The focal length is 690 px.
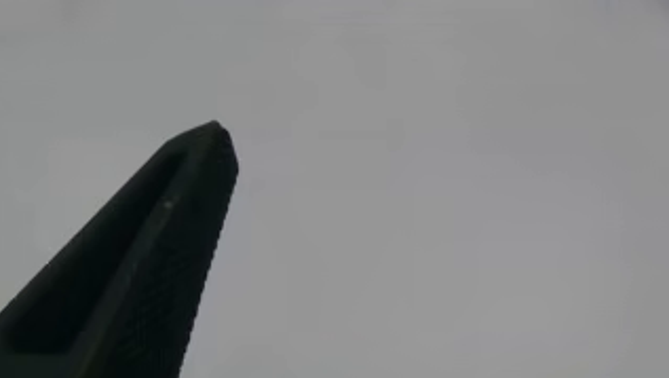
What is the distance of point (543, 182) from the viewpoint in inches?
12.27

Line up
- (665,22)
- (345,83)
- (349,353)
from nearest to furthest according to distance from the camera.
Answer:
1. (349,353)
2. (345,83)
3. (665,22)

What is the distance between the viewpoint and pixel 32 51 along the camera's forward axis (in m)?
0.384

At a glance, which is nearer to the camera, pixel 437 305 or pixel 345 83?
pixel 437 305

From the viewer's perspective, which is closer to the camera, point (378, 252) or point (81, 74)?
point (378, 252)

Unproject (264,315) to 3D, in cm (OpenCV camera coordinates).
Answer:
(-2.5, 4.7, 26.5)

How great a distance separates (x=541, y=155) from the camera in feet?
1.065

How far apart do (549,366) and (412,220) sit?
8.6 cm

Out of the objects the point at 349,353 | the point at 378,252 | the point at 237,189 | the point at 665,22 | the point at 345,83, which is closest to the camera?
the point at 349,353

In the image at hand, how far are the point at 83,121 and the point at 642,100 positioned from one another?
0.285 metres

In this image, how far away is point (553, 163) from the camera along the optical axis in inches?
12.59

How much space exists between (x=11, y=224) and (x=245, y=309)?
0.346 ft

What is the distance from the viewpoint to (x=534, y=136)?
1.099 ft

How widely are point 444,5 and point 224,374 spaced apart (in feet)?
0.888

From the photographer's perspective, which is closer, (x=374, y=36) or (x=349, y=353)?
(x=349, y=353)

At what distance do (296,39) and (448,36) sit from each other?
0.287 feet

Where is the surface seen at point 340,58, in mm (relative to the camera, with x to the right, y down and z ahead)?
(5, -72, 381)

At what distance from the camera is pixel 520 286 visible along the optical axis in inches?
10.67

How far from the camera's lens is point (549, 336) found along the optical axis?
254 mm

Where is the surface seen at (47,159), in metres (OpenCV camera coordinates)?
(-0.124, -0.013, 0.327)

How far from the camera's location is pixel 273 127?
1.118ft

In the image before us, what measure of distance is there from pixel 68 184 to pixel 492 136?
194 mm

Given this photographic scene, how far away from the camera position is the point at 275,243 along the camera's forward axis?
0.290 metres
